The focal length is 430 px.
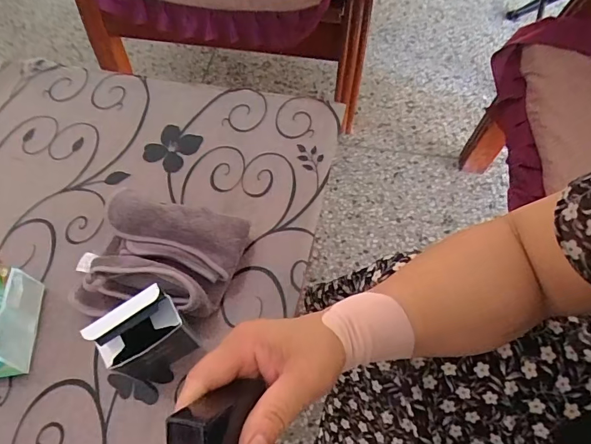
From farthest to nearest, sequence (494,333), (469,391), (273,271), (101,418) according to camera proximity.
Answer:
(273,271) → (101,418) → (469,391) → (494,333)

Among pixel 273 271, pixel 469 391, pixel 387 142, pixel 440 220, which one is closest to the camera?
pixel 469 391

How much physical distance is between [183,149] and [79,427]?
1.175ft

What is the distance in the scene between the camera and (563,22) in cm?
72.1

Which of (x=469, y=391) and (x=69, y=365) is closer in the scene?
(x=469, y=391)

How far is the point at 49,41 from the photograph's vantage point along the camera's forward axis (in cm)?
125.3

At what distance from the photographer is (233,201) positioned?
547 millimetres

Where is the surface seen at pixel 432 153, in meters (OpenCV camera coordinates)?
(0.348, -0.174, 1.118)

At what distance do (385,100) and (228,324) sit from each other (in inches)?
36.37

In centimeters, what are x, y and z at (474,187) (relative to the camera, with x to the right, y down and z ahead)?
(42.5, -8.2, 105.3)

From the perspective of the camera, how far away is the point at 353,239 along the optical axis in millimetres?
980

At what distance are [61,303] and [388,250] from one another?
2.232ft

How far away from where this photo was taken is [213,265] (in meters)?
0.464

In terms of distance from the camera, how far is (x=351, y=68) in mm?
1051

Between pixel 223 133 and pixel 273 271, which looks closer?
pixel 273 271

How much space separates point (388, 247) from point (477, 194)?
263 millimetres

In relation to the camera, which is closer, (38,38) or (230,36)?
(230,36)

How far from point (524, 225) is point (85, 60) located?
128.2 centimetres

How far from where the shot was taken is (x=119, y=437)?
0.415 metres

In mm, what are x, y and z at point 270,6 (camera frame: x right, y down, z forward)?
(-48, -409, 817)

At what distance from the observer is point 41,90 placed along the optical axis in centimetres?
63.7

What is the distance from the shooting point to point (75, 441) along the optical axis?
0.411 metres

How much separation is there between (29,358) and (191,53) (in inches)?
37.93
